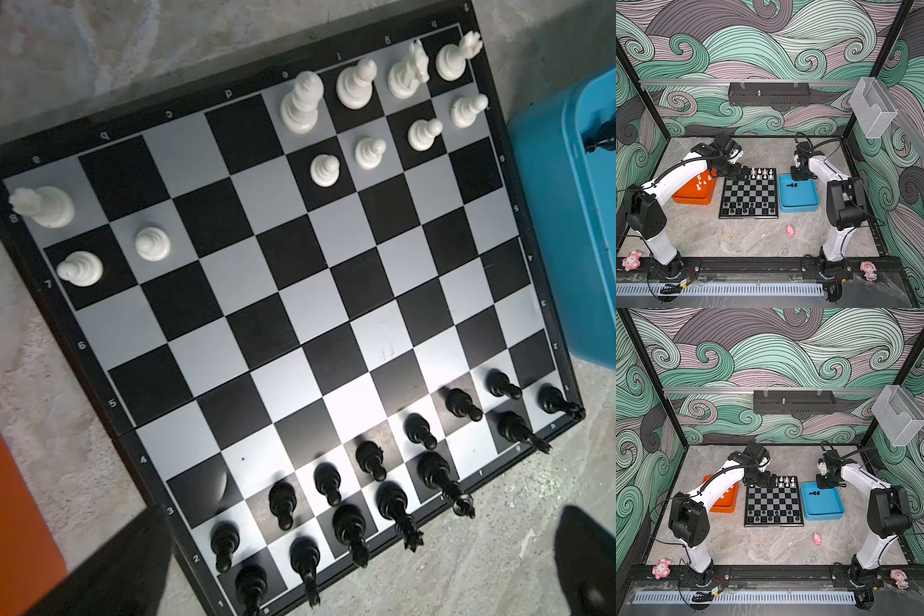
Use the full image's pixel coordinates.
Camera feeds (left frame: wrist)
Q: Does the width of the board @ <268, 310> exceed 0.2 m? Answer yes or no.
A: yes
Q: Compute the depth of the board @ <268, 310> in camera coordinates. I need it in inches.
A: 8.9 in
